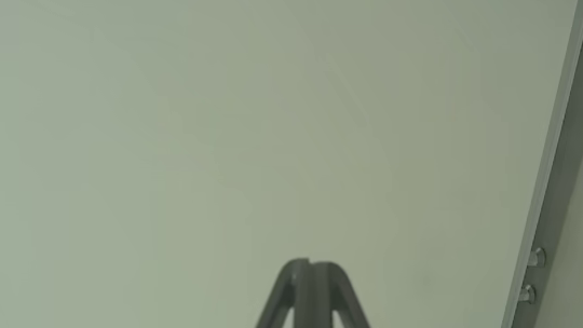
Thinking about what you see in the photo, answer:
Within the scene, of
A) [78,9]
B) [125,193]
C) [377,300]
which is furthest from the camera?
[377,300]

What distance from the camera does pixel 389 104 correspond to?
822 mm

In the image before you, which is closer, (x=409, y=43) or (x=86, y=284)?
(x=409, y=43)

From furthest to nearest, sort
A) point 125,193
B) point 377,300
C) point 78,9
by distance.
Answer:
1. point 377,300
2. point 125,193
3. point 78,9

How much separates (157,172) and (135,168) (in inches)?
1.31

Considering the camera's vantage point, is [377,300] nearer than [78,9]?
No

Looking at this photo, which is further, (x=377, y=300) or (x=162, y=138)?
(x=377, y=300)

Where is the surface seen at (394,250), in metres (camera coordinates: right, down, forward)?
(0.185, 0.153, 0.932)

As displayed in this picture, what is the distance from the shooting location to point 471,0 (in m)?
0.768

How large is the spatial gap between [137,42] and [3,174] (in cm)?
30.3

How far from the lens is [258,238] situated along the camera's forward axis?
90.9 cm

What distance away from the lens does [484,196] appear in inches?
35.20

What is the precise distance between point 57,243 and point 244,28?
471 mm

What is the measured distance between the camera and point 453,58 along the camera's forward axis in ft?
2.618

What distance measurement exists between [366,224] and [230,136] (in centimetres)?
27.5

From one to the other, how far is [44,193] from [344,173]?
481mm

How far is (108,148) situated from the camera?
82.9 cm

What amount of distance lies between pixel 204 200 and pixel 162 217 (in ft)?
0.255

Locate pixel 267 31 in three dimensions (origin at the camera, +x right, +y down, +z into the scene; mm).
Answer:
(-33, -177, 775)

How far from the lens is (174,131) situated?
824mm

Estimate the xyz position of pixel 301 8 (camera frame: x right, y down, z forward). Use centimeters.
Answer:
(1.4, -20.5, 76.4)

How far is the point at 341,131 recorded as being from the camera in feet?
2.745

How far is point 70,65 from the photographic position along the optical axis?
77.8cm
